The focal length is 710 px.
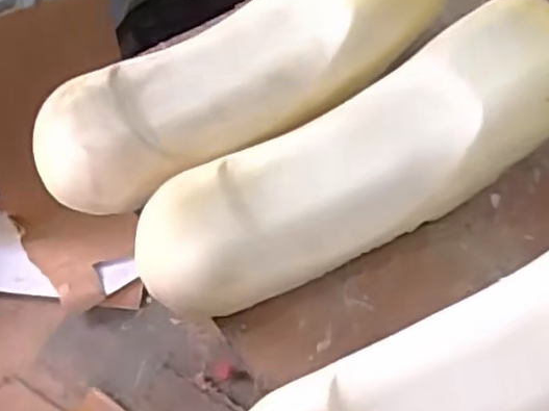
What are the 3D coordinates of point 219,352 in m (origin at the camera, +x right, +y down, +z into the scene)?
(-0.095, 0.252, 1.210)

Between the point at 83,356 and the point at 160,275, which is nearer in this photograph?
the point at 160,275

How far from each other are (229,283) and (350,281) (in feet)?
0.51

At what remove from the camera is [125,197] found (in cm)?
78.6

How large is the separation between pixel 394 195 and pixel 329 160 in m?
0.08

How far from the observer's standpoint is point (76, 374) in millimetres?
1203

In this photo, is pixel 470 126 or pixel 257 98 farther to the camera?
pixel 257 98

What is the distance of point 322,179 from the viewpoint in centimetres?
76.1

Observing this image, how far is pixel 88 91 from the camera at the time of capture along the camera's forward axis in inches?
31.19

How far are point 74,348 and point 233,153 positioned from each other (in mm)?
620

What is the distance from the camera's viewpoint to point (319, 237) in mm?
716

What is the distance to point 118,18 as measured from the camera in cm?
151.3

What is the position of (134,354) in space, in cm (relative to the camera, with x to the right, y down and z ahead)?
(-24.2, 25.8, 121.9)

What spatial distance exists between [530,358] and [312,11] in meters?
0.43

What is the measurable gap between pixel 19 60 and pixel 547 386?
972 millimetres

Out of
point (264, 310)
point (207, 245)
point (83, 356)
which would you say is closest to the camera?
point (207, 245)

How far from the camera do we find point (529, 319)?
646 millimetres

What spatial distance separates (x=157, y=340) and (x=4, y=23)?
594mm

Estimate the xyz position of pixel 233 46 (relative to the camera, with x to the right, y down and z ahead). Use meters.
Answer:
(-0.047, -0.184, 0.818)

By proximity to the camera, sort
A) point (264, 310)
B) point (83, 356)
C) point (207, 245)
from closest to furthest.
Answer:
point (207, 245)
point (264, 310)
point (83, 356)

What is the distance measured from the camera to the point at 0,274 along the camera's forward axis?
4.228ft

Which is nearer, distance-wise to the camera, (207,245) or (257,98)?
(207,245)

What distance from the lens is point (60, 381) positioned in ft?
3.92
